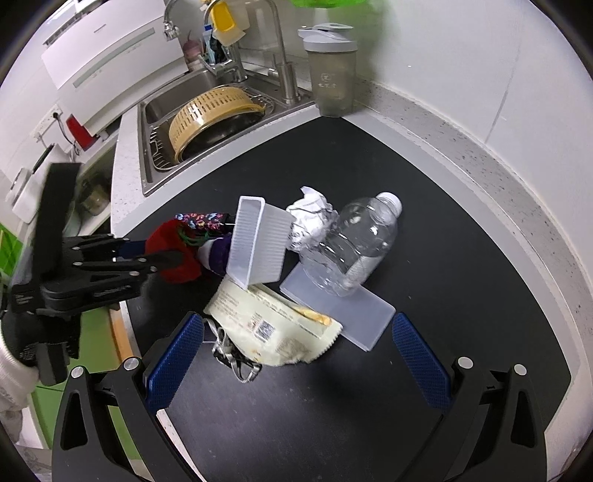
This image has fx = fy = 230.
Question: please estimate depth for the steel sink near (148, 122)
Report lengths in millimetres.
Answer: 555 mm or so.

Question: Measure how far the yellow colander near (211, 115) and the crumpled silver scrap near (234, 356) are from each other. Report lengths in millimetres.
Answer: Looks like 360 mm.

Question: Estimate the distance between the camera and the yellow colander near (211, 115). Report lengths in millimetres.
Answer: The yellow colander near (211, 115) sits about 314 mm away.

Question: Estimate how far from the lens the grey shaker cup near (332, 71) is. Report lengths in millimetres.
Answer: Roughly 272 mm from the viewpoint.

Question: how far apart the grey shaker cup near (332, 71) and the steel sink near (148, 122)
Report lengths in millimetres.
Answer: Straight line: 644 mm.

Question: Is point (409, 136) out past 800 mm from the camera?
Answer: nope

Question: Identify whichever of point (377, 80) and the black mat near (426, 208) lies farther from the camera.
Answer: I'd go with point (377, 80).

Question: What's the camera depth reading for the cream snack wrapper near (267, 319) (millimetres)?
Answer: 193 mm.

